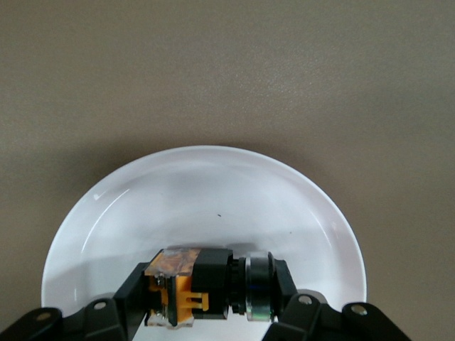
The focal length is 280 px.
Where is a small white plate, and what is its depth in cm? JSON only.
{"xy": [236, 199], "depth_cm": 16.4}
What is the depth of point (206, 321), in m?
0.176
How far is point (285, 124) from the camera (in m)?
0.163
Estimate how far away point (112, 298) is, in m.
0.115
